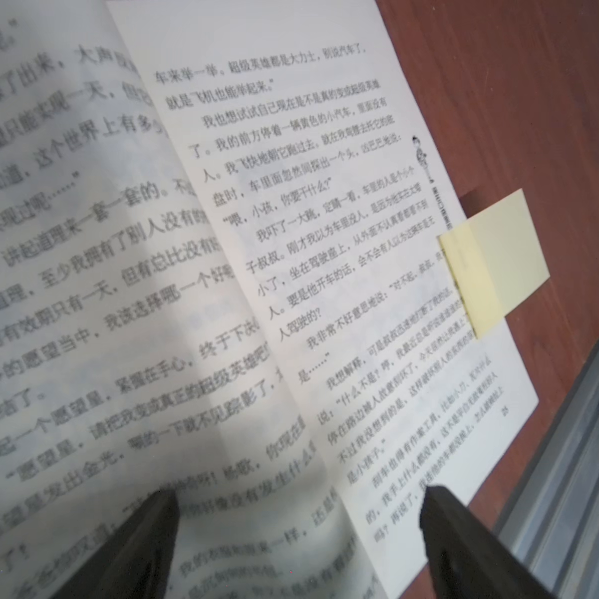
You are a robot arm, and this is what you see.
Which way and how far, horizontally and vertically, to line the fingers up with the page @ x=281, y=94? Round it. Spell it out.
Left by one centimetre, up by ten centimetres.
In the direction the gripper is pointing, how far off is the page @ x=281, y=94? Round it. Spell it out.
Nine centimetres.
